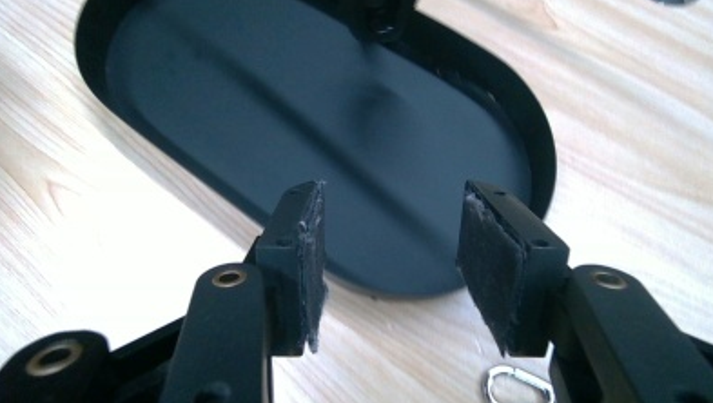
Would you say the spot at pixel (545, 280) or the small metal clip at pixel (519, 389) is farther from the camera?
small metal clip at pixel (519, 389)
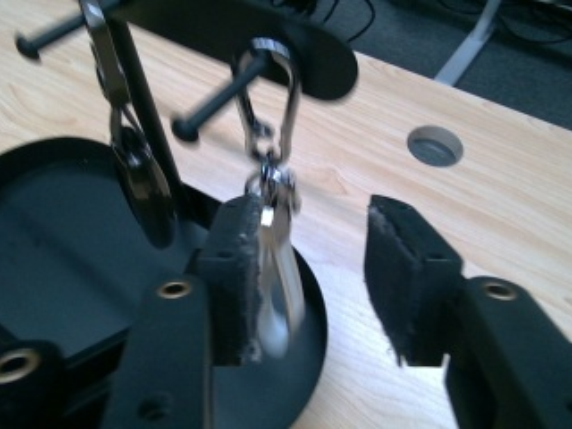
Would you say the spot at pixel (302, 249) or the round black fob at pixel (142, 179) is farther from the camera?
spot at pixel (302, 249)
